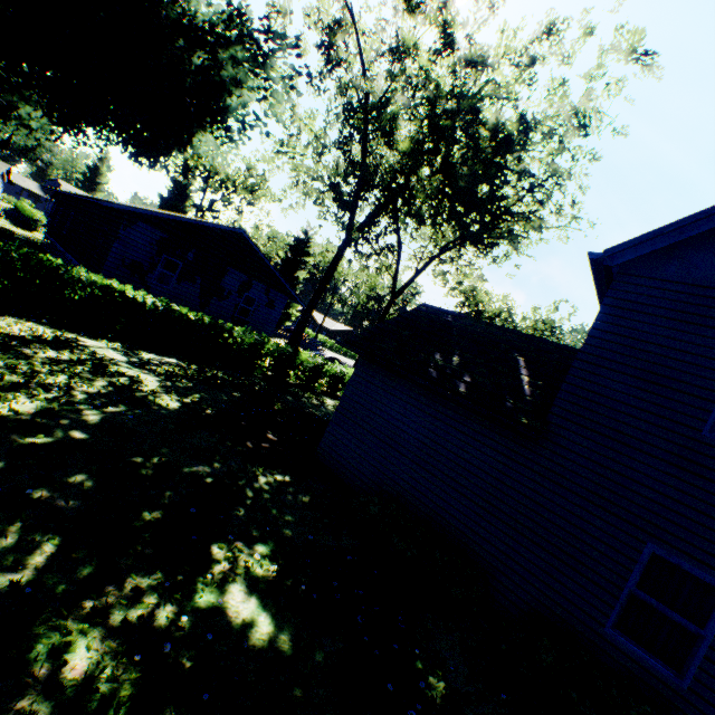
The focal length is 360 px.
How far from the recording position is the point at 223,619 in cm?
406

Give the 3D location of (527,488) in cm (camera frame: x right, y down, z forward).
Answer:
(330, 254, 692)

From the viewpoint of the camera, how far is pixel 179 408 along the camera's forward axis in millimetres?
9391

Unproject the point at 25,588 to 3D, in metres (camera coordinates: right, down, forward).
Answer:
(-3.19, 2.22, 3.43)

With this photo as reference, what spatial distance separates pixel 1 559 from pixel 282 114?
24.9 m

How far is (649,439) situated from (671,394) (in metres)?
0.83

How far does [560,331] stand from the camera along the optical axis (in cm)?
6325

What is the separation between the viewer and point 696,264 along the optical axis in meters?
6.25

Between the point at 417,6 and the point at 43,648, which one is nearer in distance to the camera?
the point at 43,648

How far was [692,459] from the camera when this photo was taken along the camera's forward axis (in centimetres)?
566

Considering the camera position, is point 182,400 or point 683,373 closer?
point 683,373

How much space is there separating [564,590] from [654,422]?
3263mm

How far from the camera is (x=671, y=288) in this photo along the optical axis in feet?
20.9

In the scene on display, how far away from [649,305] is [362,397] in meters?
6.50

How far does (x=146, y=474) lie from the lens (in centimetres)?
603

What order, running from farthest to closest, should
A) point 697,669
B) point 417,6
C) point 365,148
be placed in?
point 365,148 → point 417,6 → point 697,669

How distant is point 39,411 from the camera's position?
6273 millimetres

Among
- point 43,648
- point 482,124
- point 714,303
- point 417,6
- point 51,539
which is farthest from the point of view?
point 482,124

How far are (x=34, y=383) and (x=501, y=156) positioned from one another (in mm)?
23883

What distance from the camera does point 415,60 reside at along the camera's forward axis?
713 inches

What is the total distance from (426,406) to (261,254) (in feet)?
54.4

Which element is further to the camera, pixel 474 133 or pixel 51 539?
pixel 474 133

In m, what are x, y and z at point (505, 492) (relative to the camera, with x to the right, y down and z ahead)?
(2.96, 2.69, 7.14)
